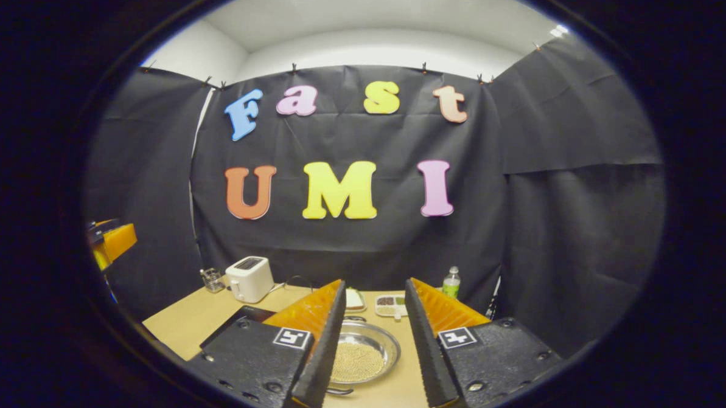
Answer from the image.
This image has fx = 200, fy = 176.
**Question:** Estimate depth: the point at (273, 163).
**Answer:** 0.916 m.

**Question:** Depth to the point at (409, 204), please.
**Answer:** 0.928 m.

**Question:** Find the distance between the point at (509, 149) and the camera.
**Answer:** 0.814 m.

**Question:** Length of the straight line joining the point at (375, 264) and the point at (302, 204)?
**Answer:** 0.488 m.

**Question:** What is the distance between the point at (509, 149) and the point at (409, 204), measured point to point?
**Answer:** 0.675 m.

**Question:** In this picture, how far from the camera is the point at (375, 264)?
**Answer:** 0.921 m.

